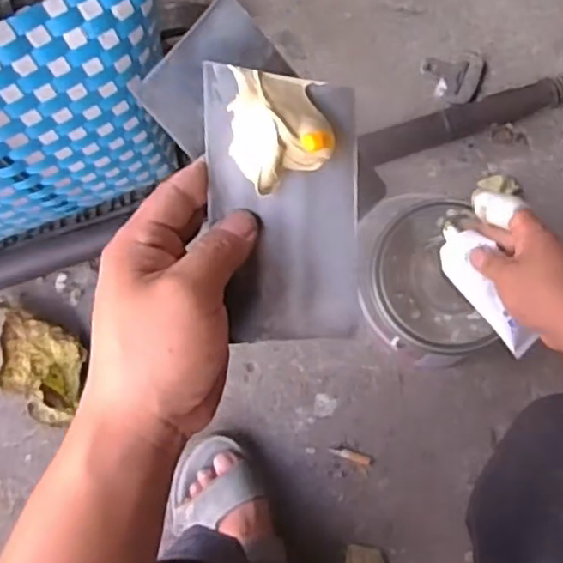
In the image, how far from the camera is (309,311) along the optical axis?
34.7 cm

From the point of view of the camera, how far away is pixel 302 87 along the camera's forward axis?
317 mm

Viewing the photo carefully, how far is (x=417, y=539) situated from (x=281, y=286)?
53.9 centimetres

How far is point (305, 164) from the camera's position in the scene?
312 millimetres

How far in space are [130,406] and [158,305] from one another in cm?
4.3

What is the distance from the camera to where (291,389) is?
804mm

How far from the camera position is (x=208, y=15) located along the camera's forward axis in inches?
13.35

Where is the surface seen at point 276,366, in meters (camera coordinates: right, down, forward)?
(-0.001, 0.097, 0.808)

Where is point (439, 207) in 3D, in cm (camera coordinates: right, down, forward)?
(16.2, -7.7, 65.7)

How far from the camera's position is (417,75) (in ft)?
2.78

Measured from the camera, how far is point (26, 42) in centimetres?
56.0

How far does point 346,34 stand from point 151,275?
66.4cm

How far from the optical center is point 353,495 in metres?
0.78

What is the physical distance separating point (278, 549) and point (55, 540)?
0.46m

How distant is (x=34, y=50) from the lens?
567 millimetres

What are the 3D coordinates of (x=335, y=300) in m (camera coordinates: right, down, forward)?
(0.029, 0.009, 0.345)
